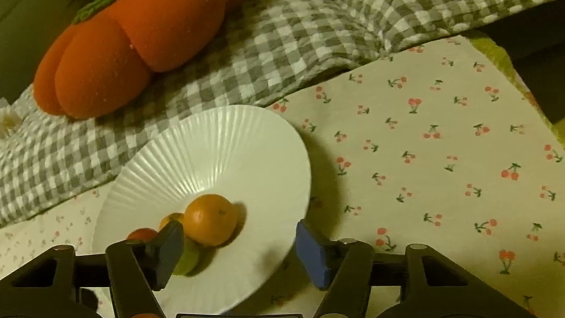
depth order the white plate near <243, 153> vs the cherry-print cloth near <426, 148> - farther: The white plate.
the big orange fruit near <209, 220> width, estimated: 4 cm.
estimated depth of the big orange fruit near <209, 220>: 24 cm.
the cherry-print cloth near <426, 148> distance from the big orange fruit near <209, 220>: 18 cm.
